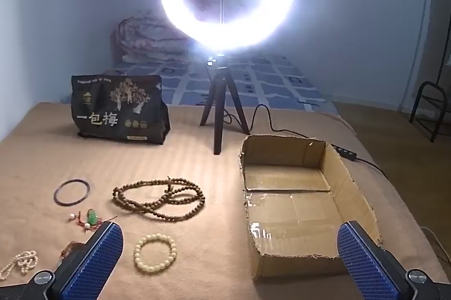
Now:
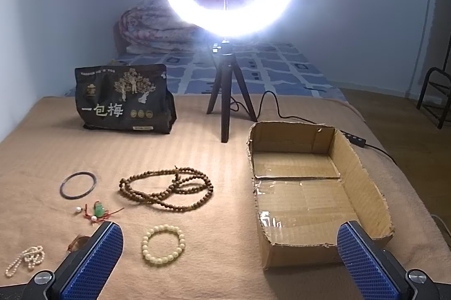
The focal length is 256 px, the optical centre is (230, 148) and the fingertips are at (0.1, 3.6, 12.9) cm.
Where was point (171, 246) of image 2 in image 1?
[163, 255]
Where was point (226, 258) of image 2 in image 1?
[218, 268]
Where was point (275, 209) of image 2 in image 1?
[266, 221]
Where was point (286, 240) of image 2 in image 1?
[276, 251]
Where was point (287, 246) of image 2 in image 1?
[276, 256]
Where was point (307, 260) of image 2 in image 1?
[296, 270]
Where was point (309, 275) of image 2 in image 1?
[299, 286]
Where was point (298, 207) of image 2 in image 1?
[288, 219]
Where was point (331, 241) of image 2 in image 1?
[320, 252]
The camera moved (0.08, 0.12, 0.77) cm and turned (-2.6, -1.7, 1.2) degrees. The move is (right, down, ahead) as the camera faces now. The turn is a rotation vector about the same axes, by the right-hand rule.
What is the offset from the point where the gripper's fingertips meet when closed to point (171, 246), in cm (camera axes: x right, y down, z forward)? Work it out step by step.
In image 1: (163, 255)
Lens distortion: too large to triangulate
Estimated depth ≈ 30.5 cm
Right of the camera ≈ -7.5 cm
Down from the camera ≈ 12.6 cm
From the fingertips = (right, down, depth) − fingertips = (-7.5, 12.6, 30.5) − (0.1, 3.6, 12.9) = (-7.6, 9.0, 17.6) cm
Between the fingers? no
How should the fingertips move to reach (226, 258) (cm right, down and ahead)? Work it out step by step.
In image 1: (218, 268)
Lens distortion: too large to triangulate
Estimated depth ≈ 29.5 cm
Right of the camera ≈ -0.4 cm
Down from the camera ≈ 13.5 cm
From the fingertips = (right, down, depth) − fingertips = (-0.4, 13.5, 29.5) − (0.1, 3.6, 12.9) = (-0.5, 9.9, 16.6) cm
Between the fingers? no
